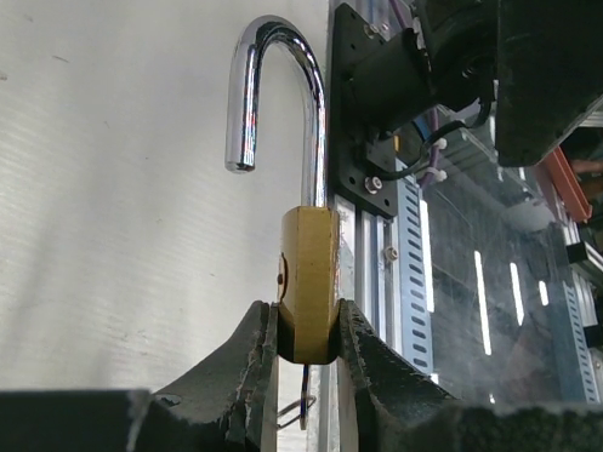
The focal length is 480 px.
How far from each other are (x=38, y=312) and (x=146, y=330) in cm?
4.4

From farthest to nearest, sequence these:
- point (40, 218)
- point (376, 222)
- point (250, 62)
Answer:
point (376, 222) → point (40, 218) → point (250, 62)

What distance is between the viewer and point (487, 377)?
0.402 metres

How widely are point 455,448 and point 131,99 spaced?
0.806 feet

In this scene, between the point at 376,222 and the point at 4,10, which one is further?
the point at 376,222

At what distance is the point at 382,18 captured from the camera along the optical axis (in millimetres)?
492

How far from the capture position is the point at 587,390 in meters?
0.561

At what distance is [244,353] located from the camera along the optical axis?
0.097 m

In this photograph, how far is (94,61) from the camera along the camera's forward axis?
0.780ft

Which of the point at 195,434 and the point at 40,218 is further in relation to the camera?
the point at 40,218

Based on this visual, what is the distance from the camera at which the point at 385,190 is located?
373 mm

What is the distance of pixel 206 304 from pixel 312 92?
0.138 m

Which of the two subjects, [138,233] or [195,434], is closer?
[195,434]

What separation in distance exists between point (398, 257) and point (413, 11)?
176 mm

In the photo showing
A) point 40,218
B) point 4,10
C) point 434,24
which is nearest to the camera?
point 40,218

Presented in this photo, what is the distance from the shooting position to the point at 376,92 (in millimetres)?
360

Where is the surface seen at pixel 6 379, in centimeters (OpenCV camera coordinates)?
(-10.5, 5.5, 16.6)

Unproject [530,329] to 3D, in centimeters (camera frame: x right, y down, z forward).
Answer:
(24.9, 11.2, 50.3)

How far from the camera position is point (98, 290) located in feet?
0.655

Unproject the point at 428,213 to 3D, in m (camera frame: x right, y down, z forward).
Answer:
(0.114, -0.011, 0.425)

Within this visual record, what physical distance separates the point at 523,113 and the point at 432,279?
25.0 cm

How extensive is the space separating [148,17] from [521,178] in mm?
537

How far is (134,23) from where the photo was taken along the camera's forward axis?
0.864 feet
